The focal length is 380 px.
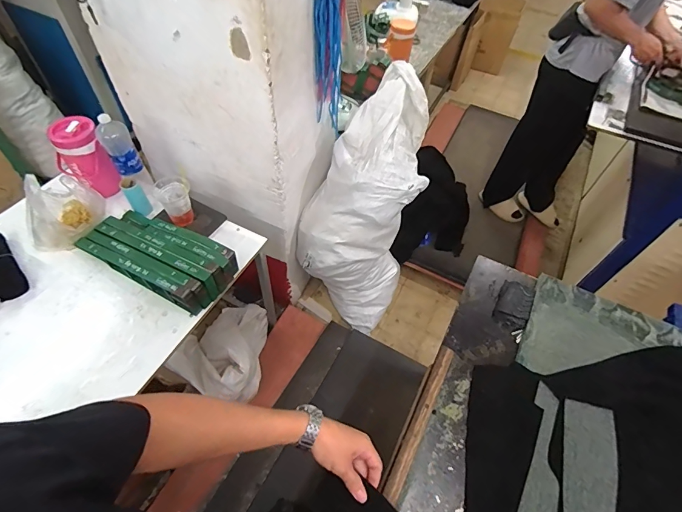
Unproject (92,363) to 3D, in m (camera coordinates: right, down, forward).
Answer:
(-0.670, 0.290, 1.014)

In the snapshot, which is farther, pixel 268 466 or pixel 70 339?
pixel 268 466

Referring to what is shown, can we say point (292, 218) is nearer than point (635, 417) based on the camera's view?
No

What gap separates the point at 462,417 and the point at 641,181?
4.749 ft

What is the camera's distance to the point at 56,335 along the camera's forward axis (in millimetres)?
1057

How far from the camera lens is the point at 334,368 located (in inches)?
67.14

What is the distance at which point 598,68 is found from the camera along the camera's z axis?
55.55 inches

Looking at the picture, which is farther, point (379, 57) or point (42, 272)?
point (379, 57)

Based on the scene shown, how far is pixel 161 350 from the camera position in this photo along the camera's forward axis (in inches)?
40.26

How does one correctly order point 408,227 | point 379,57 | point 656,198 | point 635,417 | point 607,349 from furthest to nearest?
point 408,227 > point 379,57 > point 656,198 > point 607,349 > point 635,417

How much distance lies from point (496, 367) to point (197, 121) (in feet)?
3.721

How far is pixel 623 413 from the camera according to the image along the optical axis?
2.227 ft

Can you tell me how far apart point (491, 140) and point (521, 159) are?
730 mm

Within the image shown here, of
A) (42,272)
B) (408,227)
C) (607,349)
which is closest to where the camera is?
(607,349)

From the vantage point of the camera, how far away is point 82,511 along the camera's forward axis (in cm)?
23.3

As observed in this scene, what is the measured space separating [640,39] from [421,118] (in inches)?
31.24

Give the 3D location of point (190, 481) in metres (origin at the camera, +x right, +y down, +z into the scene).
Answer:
(-0.536, 0.804, 1.342)

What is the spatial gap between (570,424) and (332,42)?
113.1 centimetres

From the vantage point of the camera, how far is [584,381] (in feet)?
2.331

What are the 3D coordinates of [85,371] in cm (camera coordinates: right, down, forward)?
(-68.0, 30.7, 100.0)

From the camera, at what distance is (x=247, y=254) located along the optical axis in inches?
49.25

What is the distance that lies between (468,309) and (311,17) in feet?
2.900

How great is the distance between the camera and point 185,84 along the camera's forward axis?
1.138 metres
